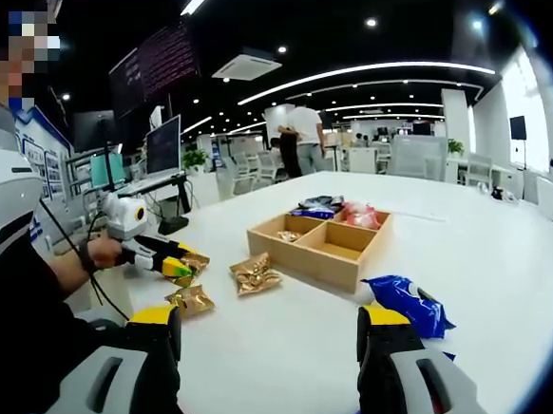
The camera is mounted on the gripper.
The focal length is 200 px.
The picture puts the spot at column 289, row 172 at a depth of 3.2 m.
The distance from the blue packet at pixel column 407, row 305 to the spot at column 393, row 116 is 6.7 m.
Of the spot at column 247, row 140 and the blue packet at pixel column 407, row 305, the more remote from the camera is the spot at column 247, row 140.
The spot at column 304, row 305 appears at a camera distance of 0.2 m.
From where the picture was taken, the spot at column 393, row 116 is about 5.0 m away.
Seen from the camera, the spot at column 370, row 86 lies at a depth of 4.4 m.
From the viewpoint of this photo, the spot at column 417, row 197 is 0.6 m away.
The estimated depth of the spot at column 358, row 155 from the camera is 5.0 m.
